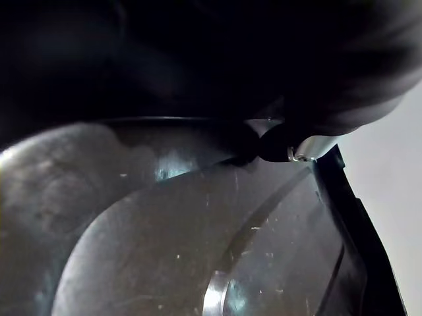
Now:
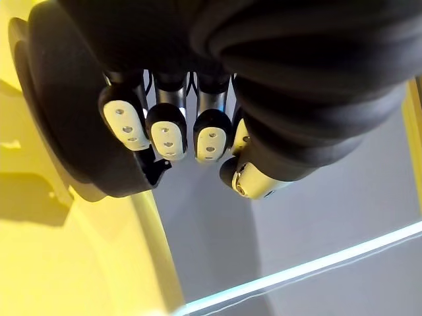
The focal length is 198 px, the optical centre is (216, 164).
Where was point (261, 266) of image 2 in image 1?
out of view
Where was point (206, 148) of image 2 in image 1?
moved
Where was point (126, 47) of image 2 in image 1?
moved
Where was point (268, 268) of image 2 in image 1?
out of view
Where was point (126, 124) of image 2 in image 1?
moved
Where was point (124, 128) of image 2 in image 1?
moved
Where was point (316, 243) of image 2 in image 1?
out of view
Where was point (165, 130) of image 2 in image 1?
moved
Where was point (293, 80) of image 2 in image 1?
on the gripper
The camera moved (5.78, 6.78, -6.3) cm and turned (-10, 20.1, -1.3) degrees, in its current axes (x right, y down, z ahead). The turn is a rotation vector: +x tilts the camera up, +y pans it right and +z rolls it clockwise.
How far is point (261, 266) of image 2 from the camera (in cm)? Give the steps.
Match in image 1: out of view, so can't triangulate
Depth: about 68.7 cm
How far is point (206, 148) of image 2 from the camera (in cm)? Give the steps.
Match in image 1: it moved, so can't triangulate
Depth: about 10.5 cm
